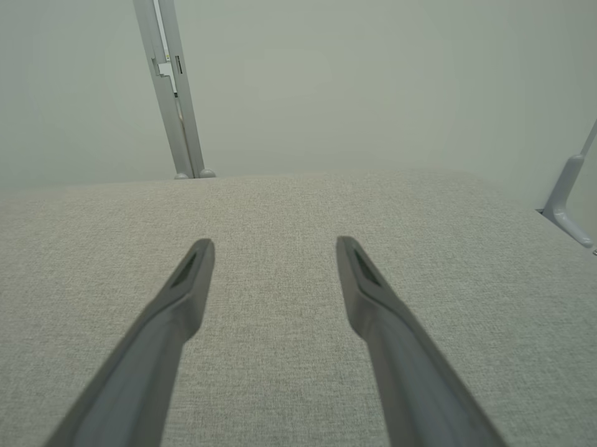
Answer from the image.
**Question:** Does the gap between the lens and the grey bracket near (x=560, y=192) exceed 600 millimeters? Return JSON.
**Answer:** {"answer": true}

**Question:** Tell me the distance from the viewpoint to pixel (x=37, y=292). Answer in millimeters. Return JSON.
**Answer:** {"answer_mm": 237}

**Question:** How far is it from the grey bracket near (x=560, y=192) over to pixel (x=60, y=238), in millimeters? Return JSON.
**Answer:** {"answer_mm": 1132}

